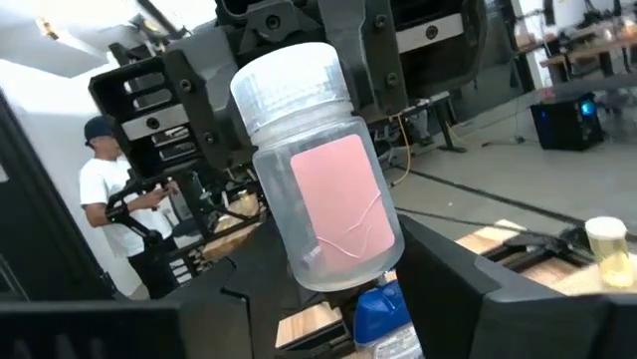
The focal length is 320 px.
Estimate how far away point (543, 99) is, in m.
3.069
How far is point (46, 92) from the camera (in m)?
3.421
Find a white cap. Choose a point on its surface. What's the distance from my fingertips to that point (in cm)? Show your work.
Where the fingertips would meet: pixel (347, 231), depth ≈ 10.9 cm
White cap: pixel (291, 81), depth ≈ 8.1 cm
Forward = object depth - fingertip depth = 8.1 - 10.9 = -2.8 cm
Right of the fingertips ≈ -1.7 cm
Down from the fingertips ≈ -4.2 cm
Total distance = sqrt(forward^2 + right^2 + down^2) = sqrt((-2.8)^2 + (-1.7)^2 + (-4.2)^2) = 5.3 cm
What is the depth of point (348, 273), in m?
0.085
